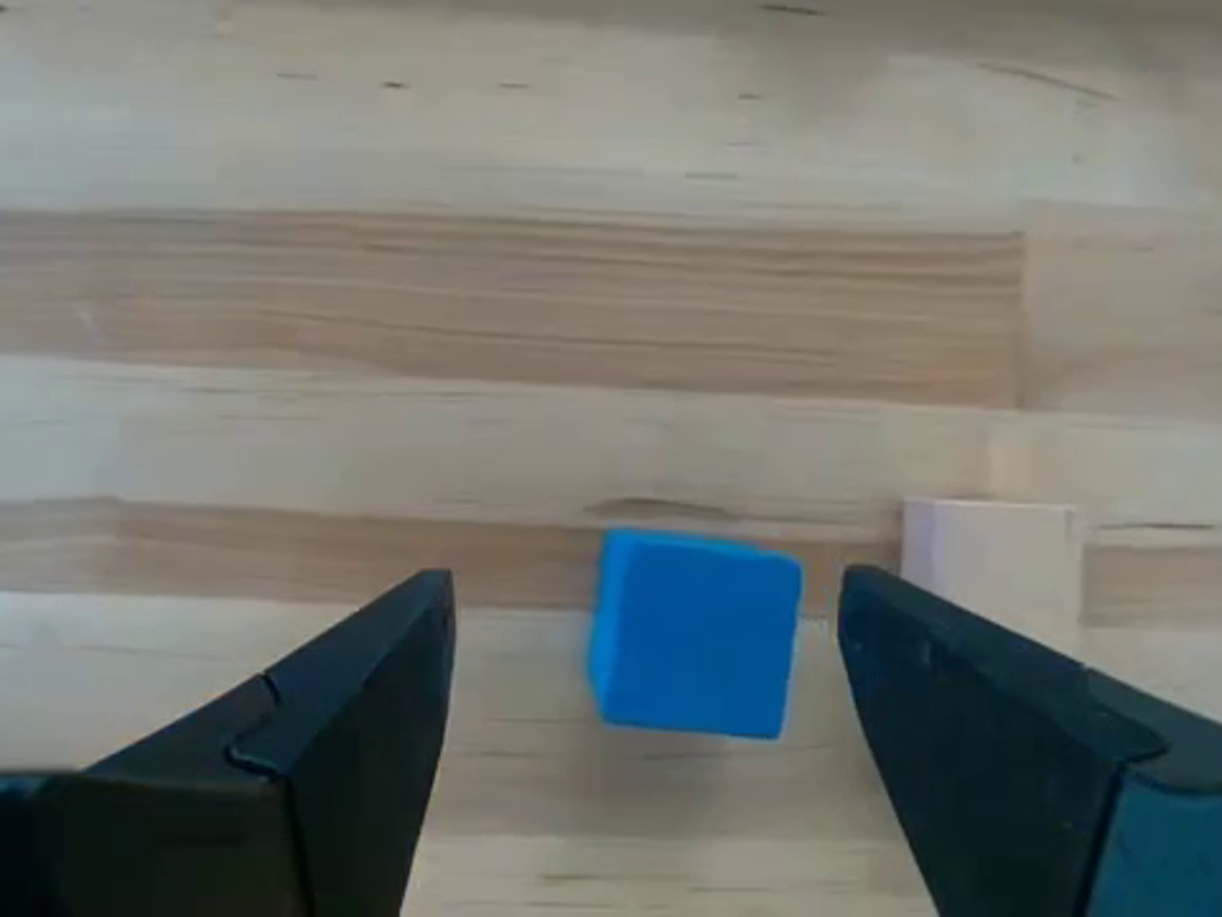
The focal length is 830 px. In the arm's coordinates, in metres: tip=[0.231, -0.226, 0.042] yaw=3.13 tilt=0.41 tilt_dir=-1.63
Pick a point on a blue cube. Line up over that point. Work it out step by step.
Blue cube: at (696, 632)
Going straight down, the gripper lands at: (641, 579)
Offset right in the image ≈ 0.009 m
Offset up in the image ≈ -0.008 m
Image right, in the arm's axes = (cos(yaw), sin(yaw)) = (cos(3.13), sin(3.13)) = (-1.000, 0.012)
Image up, in the arm's axes = (-sin(yaw), cos(yaw)) = (-0.012, -1.000)
Move = offset right * image right + offset up * image up = 0.009 * (-1.000, 0.012) + (-0.008) * (-0.012, -1.000) = (-0.009, 0.008) m
Target = tip + move = (0.231, -0.226) + (-0.009, 0.008) = (0.222, -0.218) m
Distance to move = sqrt((-0.009)^2 + 0.008^2) = 0.012 m
Lined up to begin with (within 0.02 m)? 0.012 < 0.02, so yes
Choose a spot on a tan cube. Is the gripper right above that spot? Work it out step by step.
Tan cube: at (989, 559)
Going straight down, the gripper lands at: (641, 579)
Offset right in the image ≈ 0.071 m
Offset up in the image ≈ 0.002 m
Image right, in the arm's axes = (cos(yaw), sin(yaw)) = (cos(3.13), sin(3.13)) = (-1.000, 0.012)
Image up, in the arm's axes = (-sin(yaw), cos(yaw)) = (-0.012, -1.000)
Move = offset right * image right + offset up * image up = 0.071 * (-1.000, 0.012) + 0.002 * (-0.012, -1.000) = (-0.071, -0.001) m
Target = tip + move = (0.231, -0.226) + (-0.071, -0.001) = (0.160, -0.227) m
Distance to move = sqrt((-0.071)^2 + (-0.001)^2) = 0.071 m
Lined up (within 0.02 m)? 0.071 >= 0.02, so no
